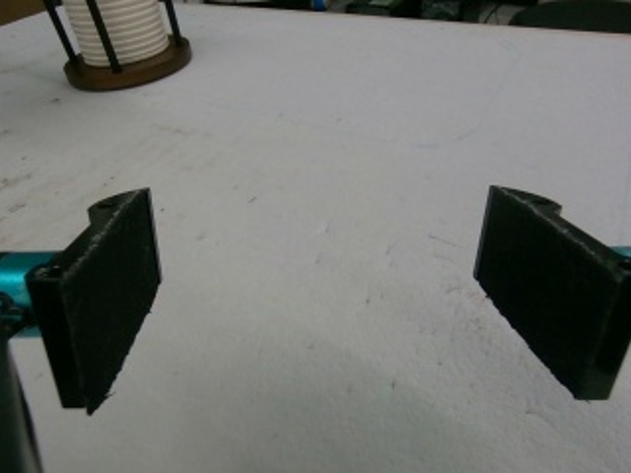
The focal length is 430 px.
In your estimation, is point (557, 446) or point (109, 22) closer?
point (557, 446)

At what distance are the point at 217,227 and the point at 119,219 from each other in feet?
0.357

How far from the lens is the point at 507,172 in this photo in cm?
21.0

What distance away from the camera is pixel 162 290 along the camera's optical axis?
167 millimetres

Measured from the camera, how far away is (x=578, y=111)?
0.247 meters

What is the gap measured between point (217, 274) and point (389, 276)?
68 millimetres

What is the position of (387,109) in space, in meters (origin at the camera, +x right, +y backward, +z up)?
(0.043, -0.265, 0.078)

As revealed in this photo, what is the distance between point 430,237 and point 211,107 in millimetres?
180

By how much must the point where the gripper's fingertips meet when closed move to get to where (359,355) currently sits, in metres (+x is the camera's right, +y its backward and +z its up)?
(0.014, -0.029, -0.033)

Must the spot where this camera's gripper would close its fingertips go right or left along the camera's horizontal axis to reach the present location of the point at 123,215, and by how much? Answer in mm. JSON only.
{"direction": "left", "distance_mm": 40}

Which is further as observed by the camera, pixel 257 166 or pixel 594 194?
pixel 257 166

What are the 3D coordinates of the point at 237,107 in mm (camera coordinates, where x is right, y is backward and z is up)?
(-52, -282, 86)

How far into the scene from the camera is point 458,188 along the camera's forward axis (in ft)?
0.667

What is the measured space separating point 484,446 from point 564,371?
0.050 metres

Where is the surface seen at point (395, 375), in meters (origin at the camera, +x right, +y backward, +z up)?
(0.025, -0.136, -0.044)

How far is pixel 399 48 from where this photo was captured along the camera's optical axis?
1.110ft

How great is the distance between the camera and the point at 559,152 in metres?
0.219

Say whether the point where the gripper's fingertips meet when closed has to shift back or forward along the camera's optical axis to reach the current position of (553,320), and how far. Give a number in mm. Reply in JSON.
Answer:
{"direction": "back", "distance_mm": 28}

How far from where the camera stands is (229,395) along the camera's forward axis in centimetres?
13.4

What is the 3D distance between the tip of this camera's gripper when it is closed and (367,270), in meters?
0.060

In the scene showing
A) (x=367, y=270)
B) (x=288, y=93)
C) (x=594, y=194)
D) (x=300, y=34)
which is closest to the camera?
(x=367, y=270)

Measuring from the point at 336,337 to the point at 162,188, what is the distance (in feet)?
0.418

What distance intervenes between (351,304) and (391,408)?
0.132 feet

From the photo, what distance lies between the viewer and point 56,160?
0.813ft

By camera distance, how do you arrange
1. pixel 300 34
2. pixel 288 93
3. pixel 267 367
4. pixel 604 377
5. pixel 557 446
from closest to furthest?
pixel 604 377
pixel 557 446
pixel 267 367
pixel 288 93
pixel 300 34

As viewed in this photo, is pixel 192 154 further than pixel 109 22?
No

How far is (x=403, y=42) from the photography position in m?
0.347
